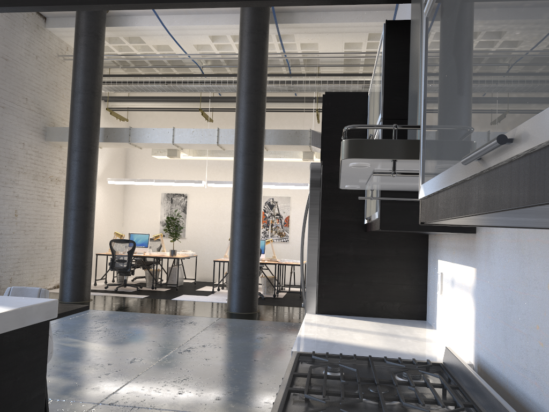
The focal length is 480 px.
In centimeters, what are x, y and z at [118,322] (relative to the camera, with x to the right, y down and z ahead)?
(-222, 155, 677)

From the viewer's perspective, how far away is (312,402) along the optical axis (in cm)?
137

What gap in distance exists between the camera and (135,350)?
5224 millimetres

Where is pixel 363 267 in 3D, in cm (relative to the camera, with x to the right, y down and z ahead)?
(51, 31, 273)

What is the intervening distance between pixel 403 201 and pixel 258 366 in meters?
3.43

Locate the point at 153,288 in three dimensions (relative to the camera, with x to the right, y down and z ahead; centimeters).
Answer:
(-265, 165, 1038)

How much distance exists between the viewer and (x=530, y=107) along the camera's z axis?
404mm

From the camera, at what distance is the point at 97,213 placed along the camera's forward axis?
1164cm

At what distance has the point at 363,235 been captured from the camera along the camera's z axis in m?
2.73

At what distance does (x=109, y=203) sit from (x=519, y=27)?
12.6 metres

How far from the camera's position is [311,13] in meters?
8.70

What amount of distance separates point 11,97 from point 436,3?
9.27 m

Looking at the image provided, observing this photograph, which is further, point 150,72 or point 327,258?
point 150,72

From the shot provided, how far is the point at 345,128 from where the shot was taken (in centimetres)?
114

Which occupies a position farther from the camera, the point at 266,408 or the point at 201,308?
the point at 201,308

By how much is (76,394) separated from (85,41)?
682 cm

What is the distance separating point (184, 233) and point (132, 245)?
2801 millimetres

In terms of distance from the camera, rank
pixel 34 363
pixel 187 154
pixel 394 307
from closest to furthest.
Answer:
pixel 34 363 < pixel 394 307 < pixel 187 154

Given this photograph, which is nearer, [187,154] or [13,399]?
[13,399]

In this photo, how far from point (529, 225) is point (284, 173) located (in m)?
11.8

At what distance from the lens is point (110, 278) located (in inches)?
489

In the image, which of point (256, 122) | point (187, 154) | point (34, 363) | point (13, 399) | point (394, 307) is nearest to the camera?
point (13, 399)

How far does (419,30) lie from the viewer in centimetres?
138
